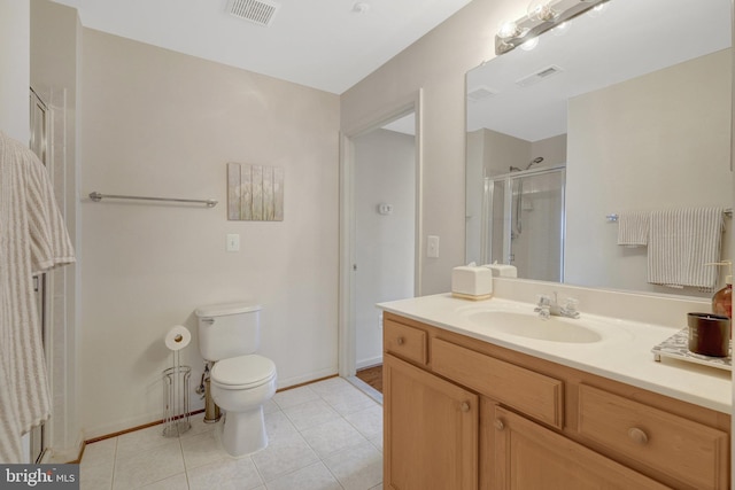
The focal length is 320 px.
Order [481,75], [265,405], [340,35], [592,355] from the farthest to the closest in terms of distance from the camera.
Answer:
[265,405] > [340,35] > [481,75] > [592,355]

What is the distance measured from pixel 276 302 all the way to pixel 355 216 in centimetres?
97

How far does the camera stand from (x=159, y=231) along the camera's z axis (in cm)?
206

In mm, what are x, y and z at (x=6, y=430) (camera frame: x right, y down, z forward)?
(-854, 440, 765)

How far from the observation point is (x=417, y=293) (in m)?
2.03

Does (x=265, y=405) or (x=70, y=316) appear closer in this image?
(x=70, y=316)

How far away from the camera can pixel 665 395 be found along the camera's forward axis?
659 millimetres

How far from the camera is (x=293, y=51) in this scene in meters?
2.09

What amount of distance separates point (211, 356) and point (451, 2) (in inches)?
95.5

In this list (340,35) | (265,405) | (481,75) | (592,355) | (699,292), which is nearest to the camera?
(592,355)

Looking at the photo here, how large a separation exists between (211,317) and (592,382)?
1.97m

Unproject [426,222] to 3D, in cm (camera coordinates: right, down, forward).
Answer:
(36, -14, 196)

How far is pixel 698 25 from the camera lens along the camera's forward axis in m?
1.04

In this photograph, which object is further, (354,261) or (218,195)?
(354,261)

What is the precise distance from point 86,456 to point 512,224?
2.57 metres

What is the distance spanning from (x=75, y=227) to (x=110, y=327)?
0.62m

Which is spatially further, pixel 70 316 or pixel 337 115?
pixel 337 115

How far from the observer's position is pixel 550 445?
0.84m

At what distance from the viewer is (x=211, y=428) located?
2023 mm

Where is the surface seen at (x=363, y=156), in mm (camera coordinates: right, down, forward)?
(-37, -818, 2990)

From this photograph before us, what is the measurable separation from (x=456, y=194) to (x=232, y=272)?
1606 millimetres

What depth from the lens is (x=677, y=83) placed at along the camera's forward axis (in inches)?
42.1

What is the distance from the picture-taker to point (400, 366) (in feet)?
4.29
